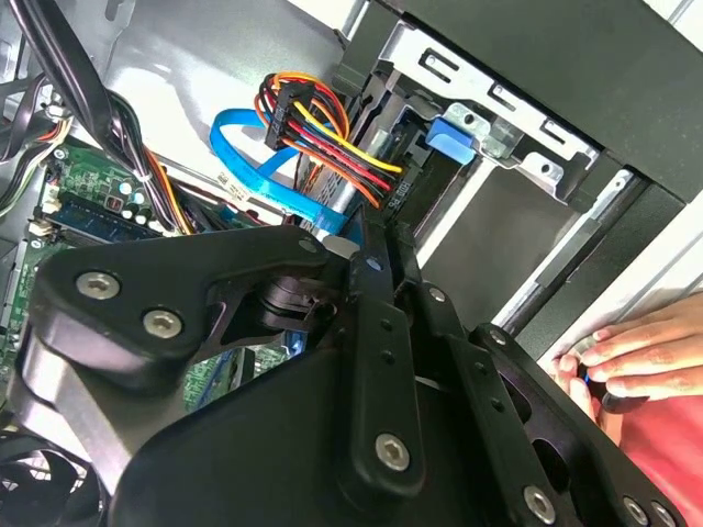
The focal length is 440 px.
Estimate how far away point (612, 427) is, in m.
0.449
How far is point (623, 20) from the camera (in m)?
0.122
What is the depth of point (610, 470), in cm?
8.7
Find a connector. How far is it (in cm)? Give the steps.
Position in the image: (293, 92)
Edges: (278, 150), (299, 83)
Size in the image = sqrt((299 - 278)**2 + (150 - 83)**2) = 70 px
Physical size ~ 2.5 cm
Depth = focal length * physical size / size in the image = 440 * 2.5 / 70 = 15.7 cm
